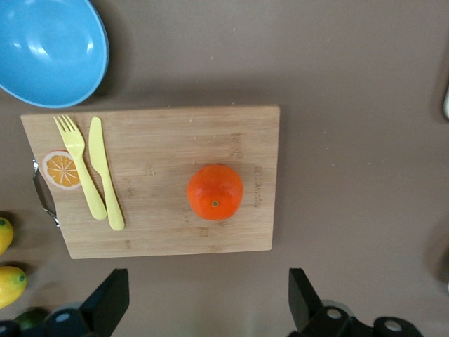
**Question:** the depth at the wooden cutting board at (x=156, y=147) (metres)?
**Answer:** 0.36 metres

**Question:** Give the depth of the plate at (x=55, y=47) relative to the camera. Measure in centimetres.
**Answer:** 30 centimetres

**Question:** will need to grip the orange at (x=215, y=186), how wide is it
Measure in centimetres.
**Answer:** 7 centimetres

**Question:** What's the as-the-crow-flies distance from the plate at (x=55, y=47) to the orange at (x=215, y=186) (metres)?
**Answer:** 0.24 metres

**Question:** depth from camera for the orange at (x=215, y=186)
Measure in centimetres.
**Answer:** 33 centimetres

